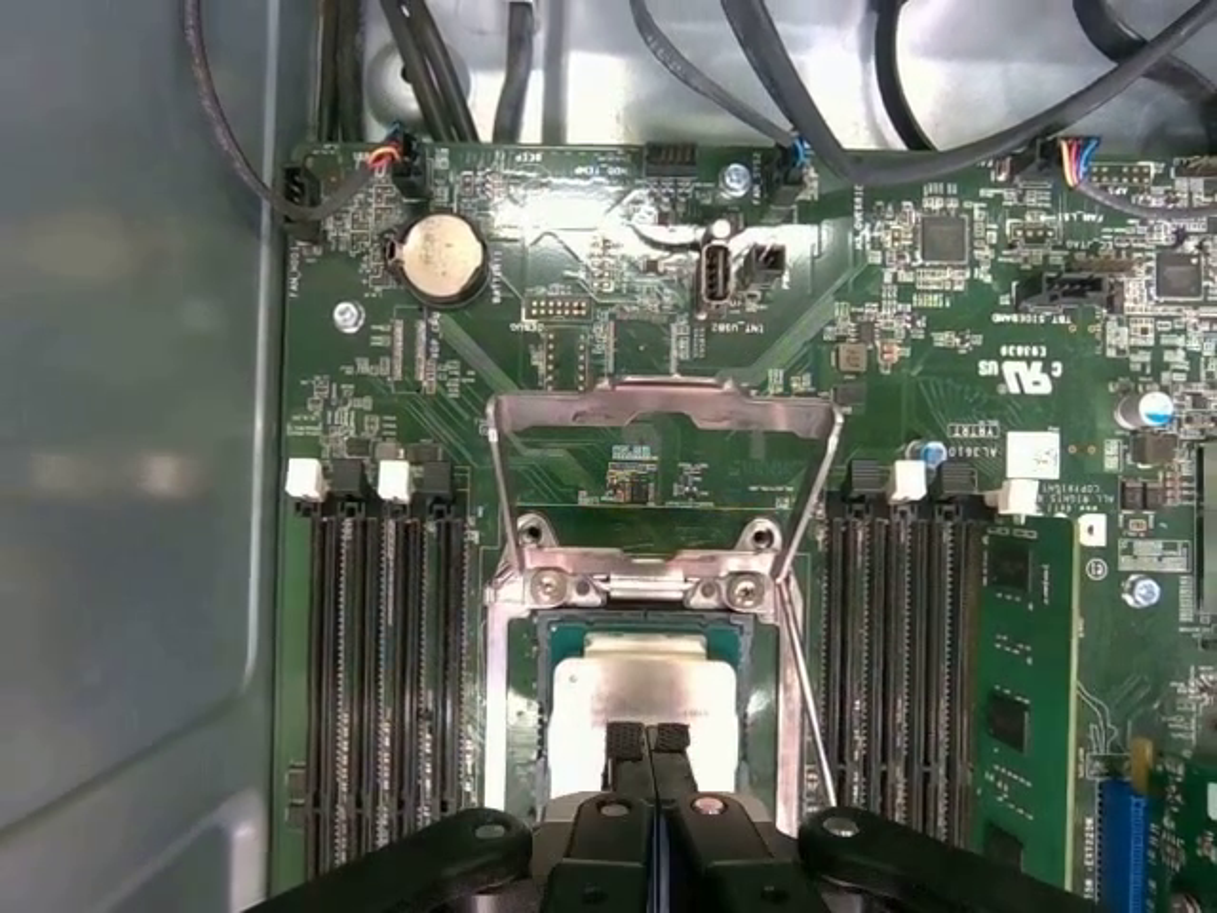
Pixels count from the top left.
To grasp the coin battery at 442,257, what opening width is needed?
2.3 cm.

What is the distance between the camera and the coin battery at 442,257?
17.9 cm.

